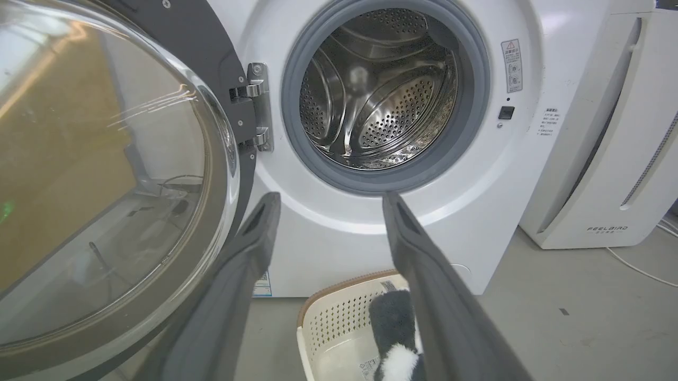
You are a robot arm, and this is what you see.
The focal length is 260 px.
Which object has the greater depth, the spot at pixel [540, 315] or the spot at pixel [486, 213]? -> spot at pixel [540, 315]
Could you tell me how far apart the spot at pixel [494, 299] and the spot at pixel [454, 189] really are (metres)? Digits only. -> 0.386
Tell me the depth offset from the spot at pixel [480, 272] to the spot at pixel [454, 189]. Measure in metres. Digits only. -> -0.094
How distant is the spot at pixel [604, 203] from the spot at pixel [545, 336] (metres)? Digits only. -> 0.431
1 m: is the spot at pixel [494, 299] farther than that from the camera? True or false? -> False.
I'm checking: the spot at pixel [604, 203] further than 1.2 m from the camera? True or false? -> False.
